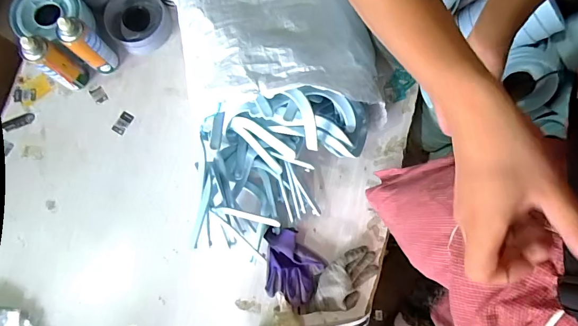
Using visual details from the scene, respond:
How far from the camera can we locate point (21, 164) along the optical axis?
2.819 ft

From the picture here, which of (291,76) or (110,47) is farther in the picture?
(110,47)

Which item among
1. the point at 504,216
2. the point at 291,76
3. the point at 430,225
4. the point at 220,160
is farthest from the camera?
the point at 220,160

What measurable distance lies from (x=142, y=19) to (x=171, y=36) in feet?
0.25

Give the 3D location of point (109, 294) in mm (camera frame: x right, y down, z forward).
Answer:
(-396, 291, 805)

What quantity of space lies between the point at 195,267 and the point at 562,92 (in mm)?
922

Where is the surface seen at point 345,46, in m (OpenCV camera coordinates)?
(0.106, -0.219, 0.686)

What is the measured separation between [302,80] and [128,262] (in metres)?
0.56

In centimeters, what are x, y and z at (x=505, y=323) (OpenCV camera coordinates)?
(19.1, 14.1, 32.1)

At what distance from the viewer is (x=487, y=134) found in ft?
0.90

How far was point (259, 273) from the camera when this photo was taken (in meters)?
0.80

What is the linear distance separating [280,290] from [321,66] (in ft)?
1.52

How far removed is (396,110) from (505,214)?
24.73 inches

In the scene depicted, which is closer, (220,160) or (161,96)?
(220,160)

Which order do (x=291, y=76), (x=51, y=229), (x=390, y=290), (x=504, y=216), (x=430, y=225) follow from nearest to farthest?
(x=504, y=216)
(x=430, y=225)
(x=291, y=76)
(x=51, y=229)
(x=390, y=290)

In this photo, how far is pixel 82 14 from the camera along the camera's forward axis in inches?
34.00

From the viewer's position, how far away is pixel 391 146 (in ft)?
2.77

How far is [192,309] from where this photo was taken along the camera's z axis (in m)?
0.80

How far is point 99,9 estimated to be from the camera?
0.92m

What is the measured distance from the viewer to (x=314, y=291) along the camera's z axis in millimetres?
795

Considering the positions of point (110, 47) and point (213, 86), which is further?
point (110, 47)

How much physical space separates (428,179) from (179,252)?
22.31 inches

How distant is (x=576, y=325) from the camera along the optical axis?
0.28 meters
